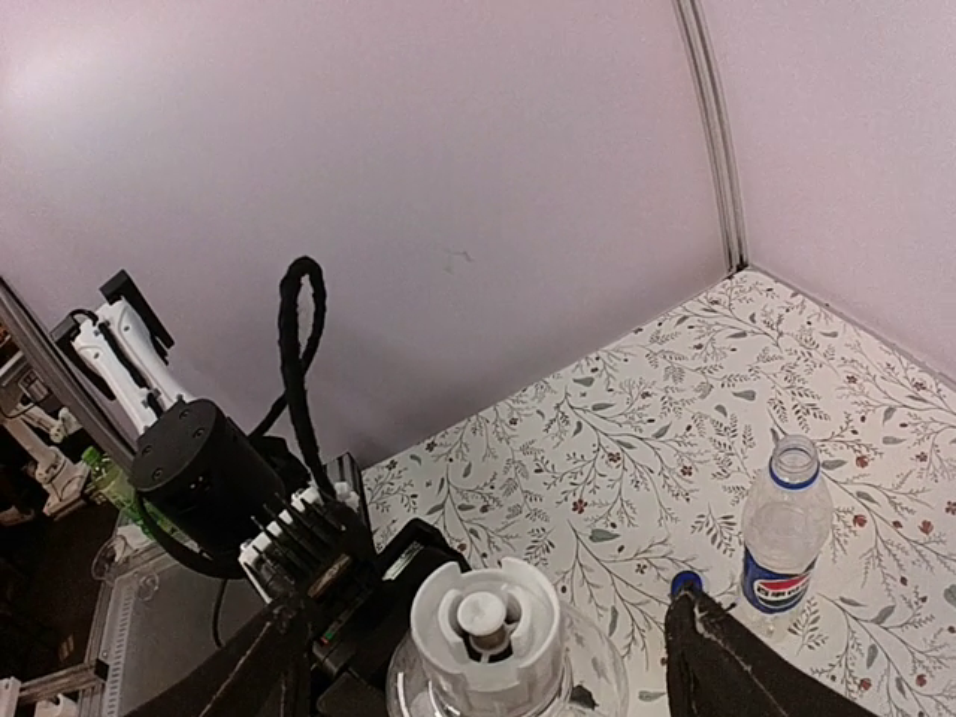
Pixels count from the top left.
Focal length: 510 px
- Q: lateral offset of the shorter bottle at (787, 511) from the end effector's fingertips. (Unit: centimetres)
- To be in line with the shorter bottle at (787, 511), the fingertips should slide 17.6 centimetres to the right.
- What's the distance from my viewpoint to the shorter bottle at (787, 511), in centimetres?
- The camera depth at the shorter bottle at (787, 511) is 24.6 centimetres.
- Is the blue cap less than 80 centimetres from the gripper's fingertips? (yes/no)
- yes
